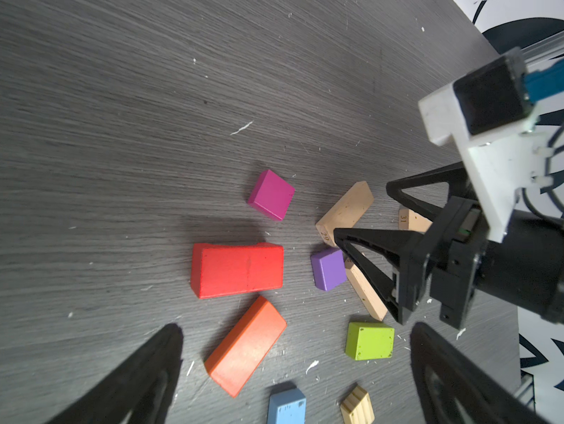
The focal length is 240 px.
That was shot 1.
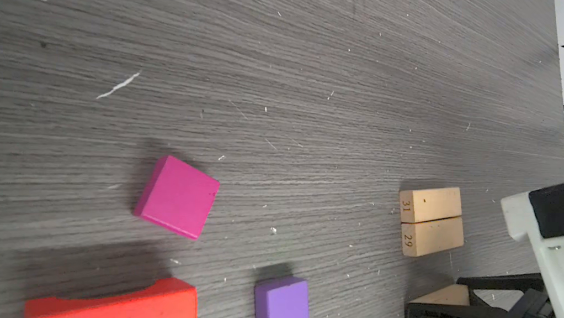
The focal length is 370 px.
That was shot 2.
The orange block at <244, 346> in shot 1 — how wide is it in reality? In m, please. I'd estimate 0.032 m.
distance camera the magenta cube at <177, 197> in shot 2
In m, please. Depth: 0.179 m.
